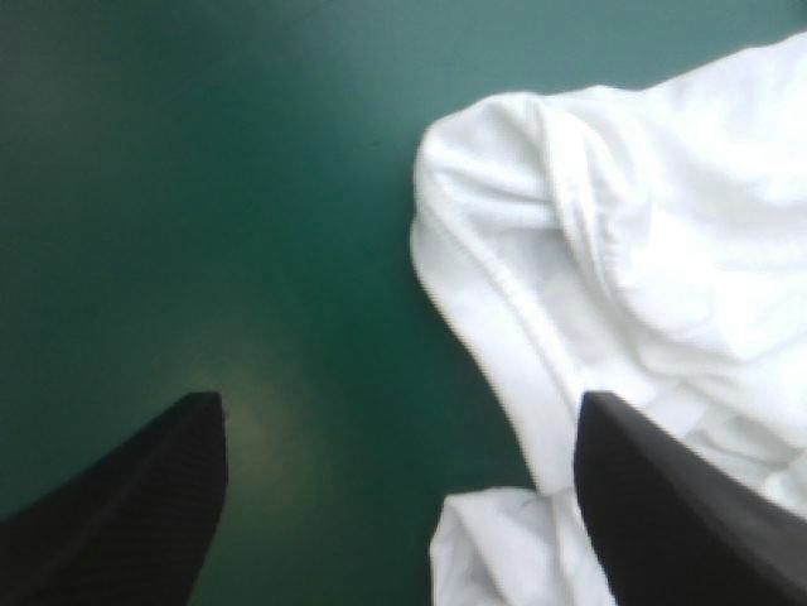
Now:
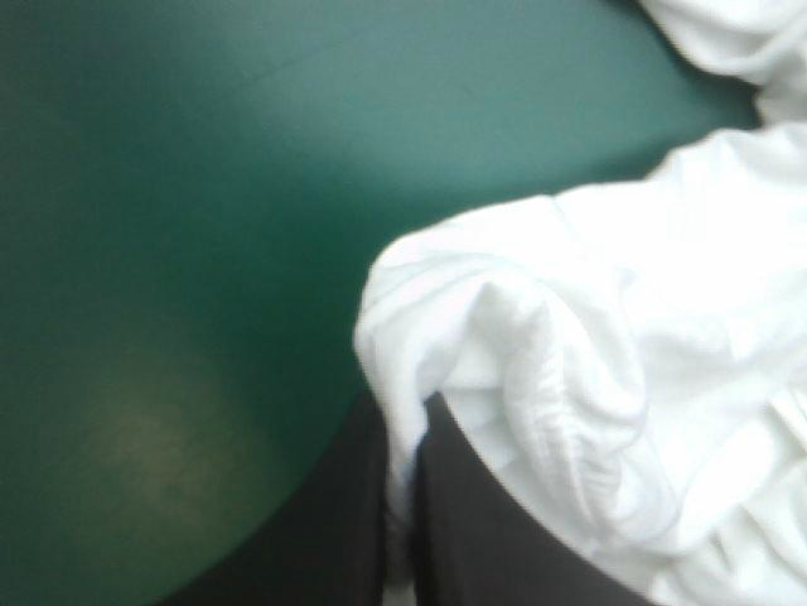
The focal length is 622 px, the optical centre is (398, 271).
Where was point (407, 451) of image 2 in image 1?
moved
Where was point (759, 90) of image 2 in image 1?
out of view
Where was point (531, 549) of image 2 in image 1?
on the gripper
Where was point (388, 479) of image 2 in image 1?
on the gripper
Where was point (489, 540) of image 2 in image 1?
on the gripper
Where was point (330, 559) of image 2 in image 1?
on the gripper
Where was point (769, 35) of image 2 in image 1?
out of view
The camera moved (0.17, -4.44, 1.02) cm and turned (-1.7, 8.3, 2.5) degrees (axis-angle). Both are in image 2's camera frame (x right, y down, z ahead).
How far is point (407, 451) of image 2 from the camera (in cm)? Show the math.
Same point in image 1: it moved, so can't triangulate
Depth ≈ 9.9 cm
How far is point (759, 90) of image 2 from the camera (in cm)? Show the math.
Same point in image 1: out of view, so can't triangulate
Depth ≈ 18.7 cm
